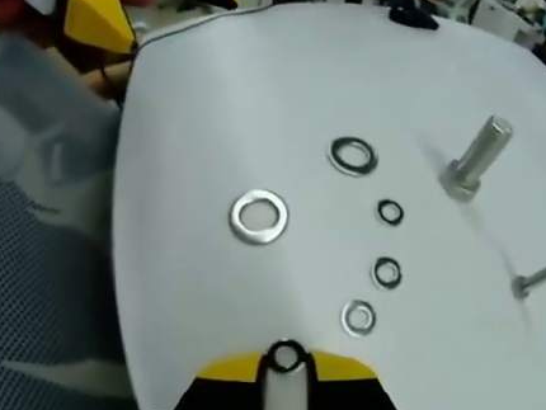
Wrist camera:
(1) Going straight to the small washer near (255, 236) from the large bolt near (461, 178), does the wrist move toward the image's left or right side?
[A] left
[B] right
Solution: A
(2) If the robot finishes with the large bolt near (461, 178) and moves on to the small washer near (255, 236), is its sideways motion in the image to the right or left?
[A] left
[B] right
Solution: A
